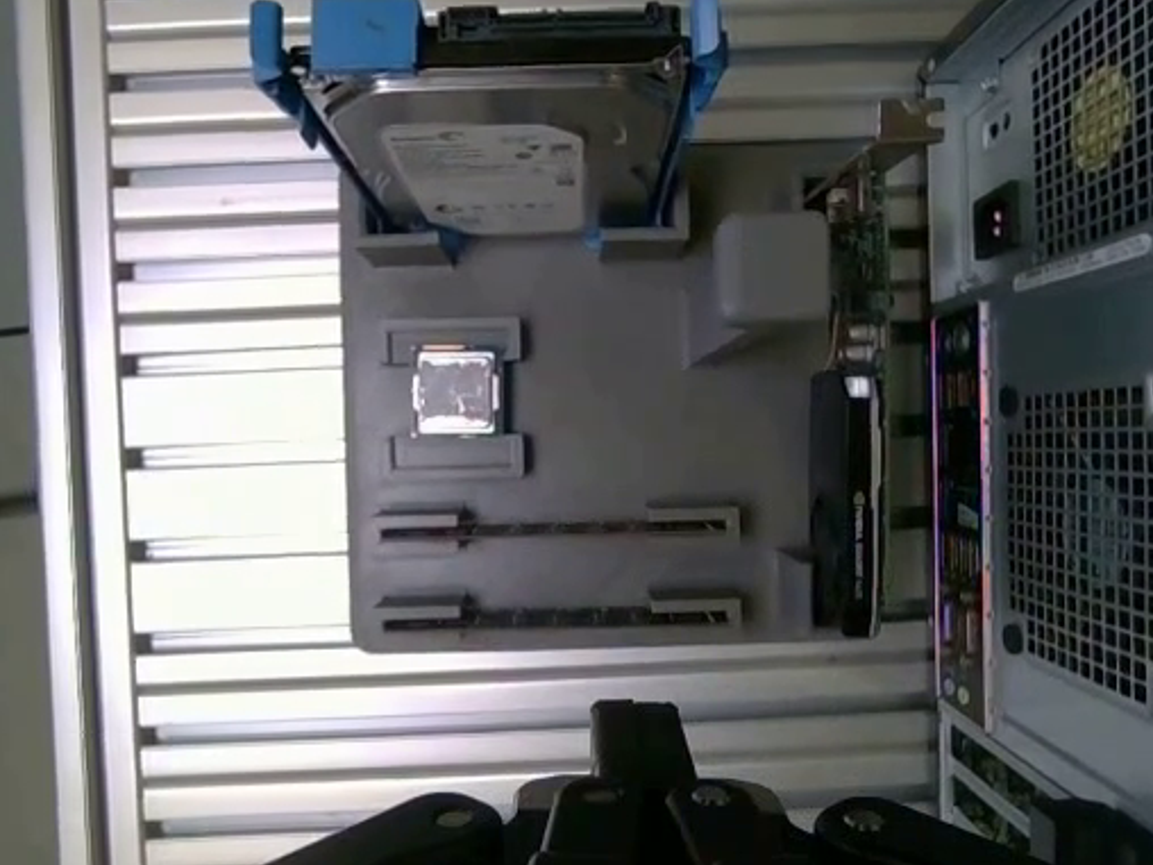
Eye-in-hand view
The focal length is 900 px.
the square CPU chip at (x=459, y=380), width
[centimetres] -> 3.3
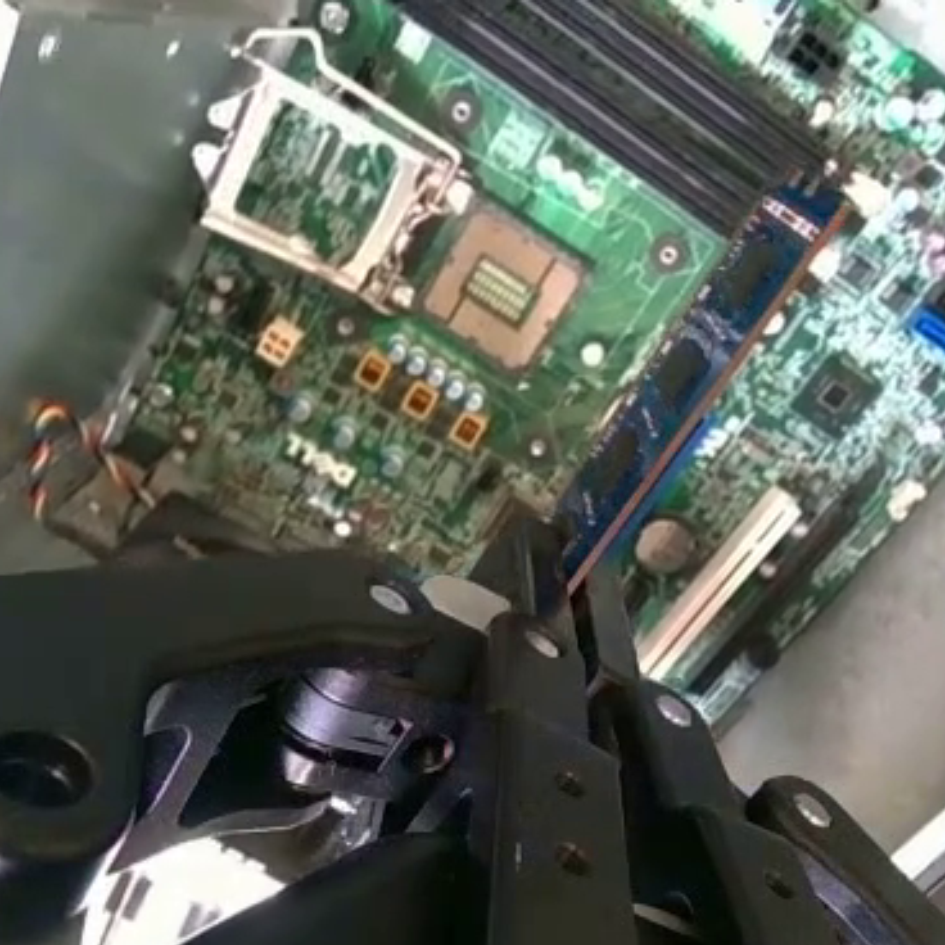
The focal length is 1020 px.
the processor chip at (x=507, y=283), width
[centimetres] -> 3.9
